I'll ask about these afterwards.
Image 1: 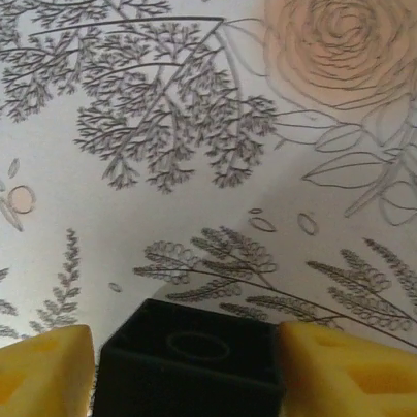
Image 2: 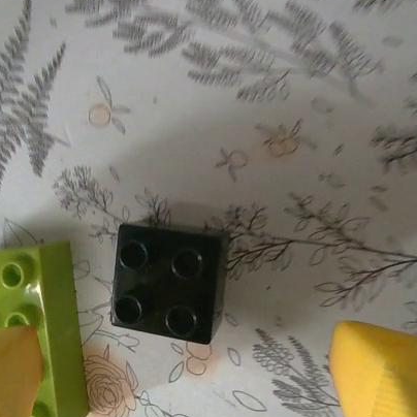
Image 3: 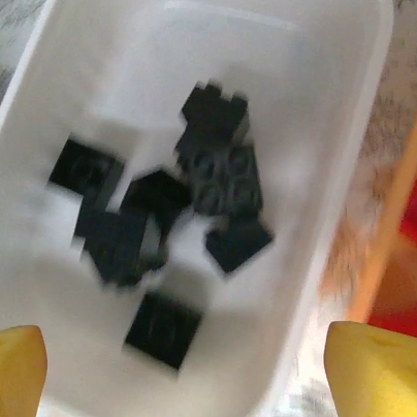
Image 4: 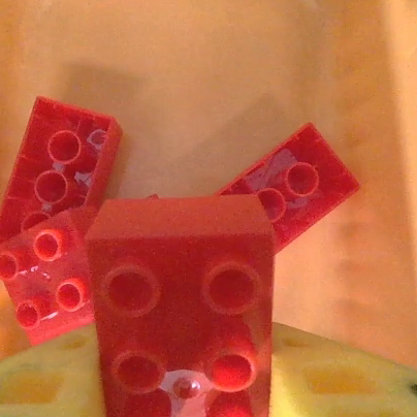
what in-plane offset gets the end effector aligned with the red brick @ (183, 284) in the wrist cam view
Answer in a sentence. The alignment correction needed for the red brick @ (183, 284) in the end effector's frame is 1 mm to the left and 26 mm up.
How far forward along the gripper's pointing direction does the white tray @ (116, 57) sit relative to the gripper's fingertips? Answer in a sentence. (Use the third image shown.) The approach depth from the fingertips to the white tray @ (116, 57) is about 197 mm.
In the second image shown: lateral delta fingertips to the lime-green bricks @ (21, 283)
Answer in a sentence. Seen from the wrist camera, the lime-green bricks @ (21, 283) are offset from the fingertips by 51 mm to the left.
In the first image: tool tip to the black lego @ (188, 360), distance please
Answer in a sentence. From the end effector fingertips to the black lego @ (188, 360) it is 24 mm.
